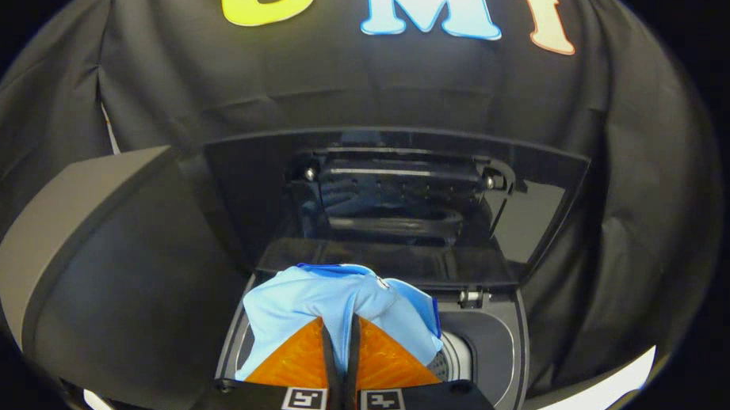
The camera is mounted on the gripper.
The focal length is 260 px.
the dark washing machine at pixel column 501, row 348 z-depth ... 0.241 meters
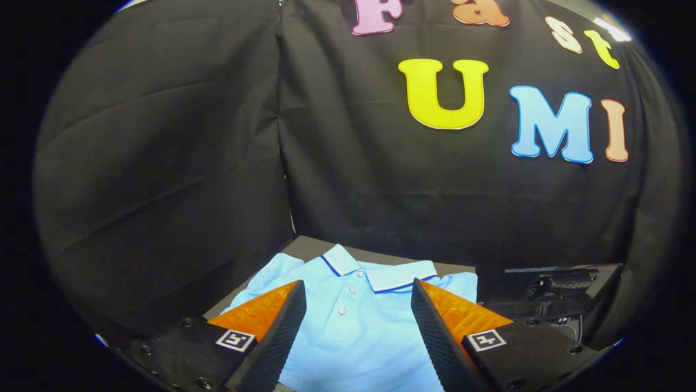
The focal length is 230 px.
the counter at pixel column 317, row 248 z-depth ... 0.452 meters
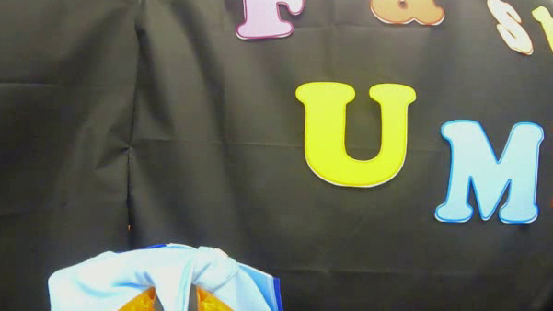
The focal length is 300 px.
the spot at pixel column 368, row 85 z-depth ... 0.799 meters
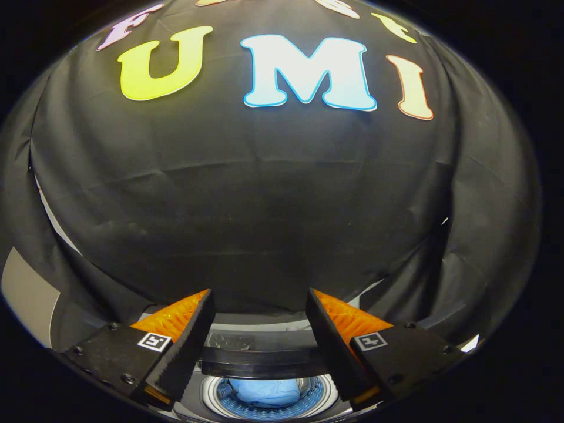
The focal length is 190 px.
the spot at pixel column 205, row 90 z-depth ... 0.391 meters
